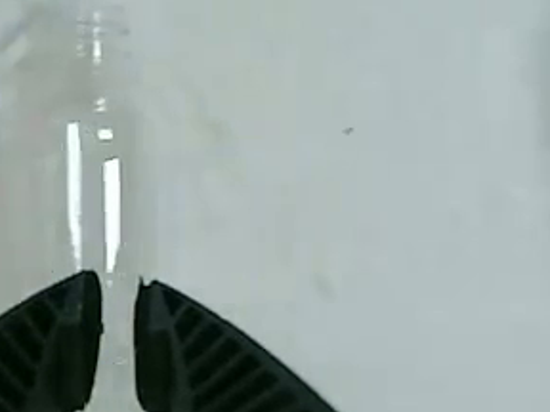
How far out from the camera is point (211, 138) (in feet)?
0.736

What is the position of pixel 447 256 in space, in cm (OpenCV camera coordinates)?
(4.5, 1.3, 23.6)

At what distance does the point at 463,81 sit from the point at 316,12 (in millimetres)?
41

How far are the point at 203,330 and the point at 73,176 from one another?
11.3cm

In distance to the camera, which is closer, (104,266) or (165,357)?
(165,357)

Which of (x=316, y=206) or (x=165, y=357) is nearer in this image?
(x=165, y=357)

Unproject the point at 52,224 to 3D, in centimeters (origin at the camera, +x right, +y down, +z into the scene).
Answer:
(-5.9, 0.5, 22.5)

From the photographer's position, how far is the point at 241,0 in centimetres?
21.8

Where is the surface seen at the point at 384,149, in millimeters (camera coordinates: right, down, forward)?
(28, -15, 229)

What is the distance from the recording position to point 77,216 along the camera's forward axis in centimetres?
22.5

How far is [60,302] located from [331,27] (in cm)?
12.1

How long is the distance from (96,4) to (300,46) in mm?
53

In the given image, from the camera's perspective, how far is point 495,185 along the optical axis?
23.3 centimetres

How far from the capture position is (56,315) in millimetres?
122

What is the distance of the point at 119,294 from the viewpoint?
0.754 feet

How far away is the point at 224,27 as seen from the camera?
21.9cm

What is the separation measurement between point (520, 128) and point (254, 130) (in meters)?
0.067

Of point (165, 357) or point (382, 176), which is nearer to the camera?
point (165, 357)

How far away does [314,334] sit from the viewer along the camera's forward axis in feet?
0.778

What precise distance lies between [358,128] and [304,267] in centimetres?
3.9

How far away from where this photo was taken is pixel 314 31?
8.71 inches
